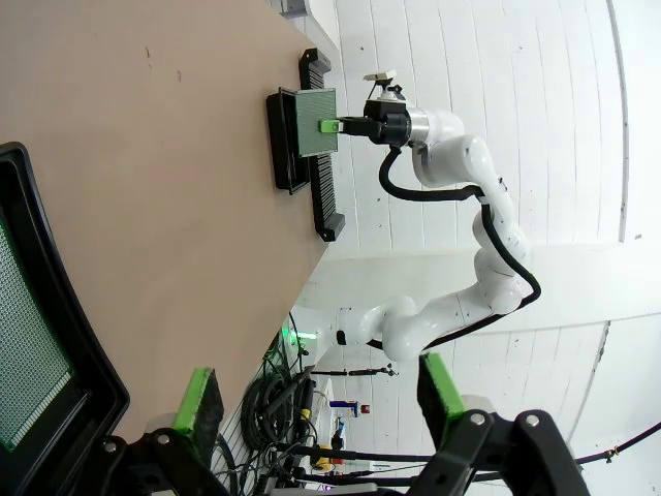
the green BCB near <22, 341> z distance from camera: 0.166 meters.
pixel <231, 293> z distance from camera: 0.468 meters.
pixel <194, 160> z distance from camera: 0.383 meters.
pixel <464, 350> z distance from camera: 2.212 meters.
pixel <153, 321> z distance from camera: 0.307 meters.
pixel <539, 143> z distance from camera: 1.840 meters.
